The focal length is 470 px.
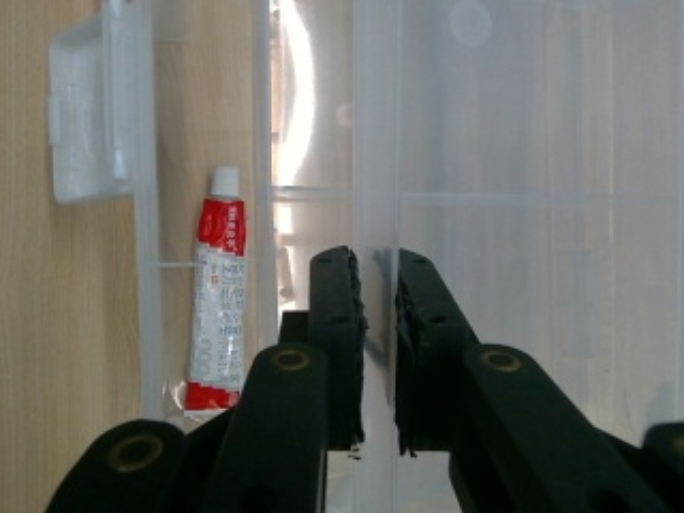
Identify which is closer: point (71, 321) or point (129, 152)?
point (129, 152)

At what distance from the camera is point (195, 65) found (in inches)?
10.05

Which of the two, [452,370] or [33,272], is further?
[33,272]

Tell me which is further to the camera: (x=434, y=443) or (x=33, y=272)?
(x=33, y=272)

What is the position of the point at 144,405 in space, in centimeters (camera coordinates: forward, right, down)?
(24.0, -10.4, 7.8)

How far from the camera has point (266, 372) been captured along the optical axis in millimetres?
72

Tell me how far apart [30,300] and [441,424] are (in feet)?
0.73

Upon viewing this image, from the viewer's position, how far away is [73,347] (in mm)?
232

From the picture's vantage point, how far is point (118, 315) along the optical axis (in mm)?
241

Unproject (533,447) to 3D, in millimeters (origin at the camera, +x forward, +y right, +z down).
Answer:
(58, 23, 23)

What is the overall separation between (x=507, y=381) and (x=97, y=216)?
0.23 metres

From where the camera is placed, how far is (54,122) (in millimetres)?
181

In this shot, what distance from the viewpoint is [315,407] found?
0.208 feet

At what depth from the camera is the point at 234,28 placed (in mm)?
263

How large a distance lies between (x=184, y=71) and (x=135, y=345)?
15.2 centimetres

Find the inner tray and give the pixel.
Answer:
[370,161]

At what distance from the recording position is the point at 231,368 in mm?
227

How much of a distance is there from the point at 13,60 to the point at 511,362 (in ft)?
0.87
